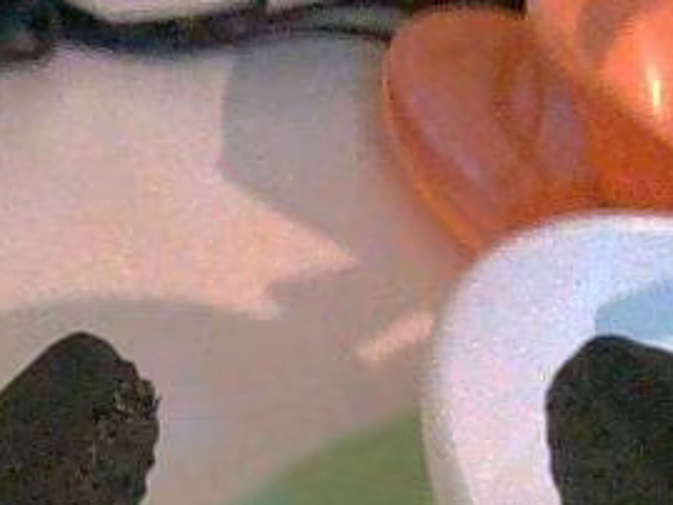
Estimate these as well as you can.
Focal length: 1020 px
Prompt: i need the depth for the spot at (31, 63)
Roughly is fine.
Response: approximately 33cm

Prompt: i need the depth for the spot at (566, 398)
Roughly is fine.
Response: approximately 10cm

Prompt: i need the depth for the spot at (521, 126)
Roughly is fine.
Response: approximately 34cm

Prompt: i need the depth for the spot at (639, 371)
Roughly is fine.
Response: approximately 9cm

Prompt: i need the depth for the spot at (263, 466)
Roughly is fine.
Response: approximately 22cm

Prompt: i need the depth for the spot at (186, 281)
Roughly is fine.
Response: approximately 27cm

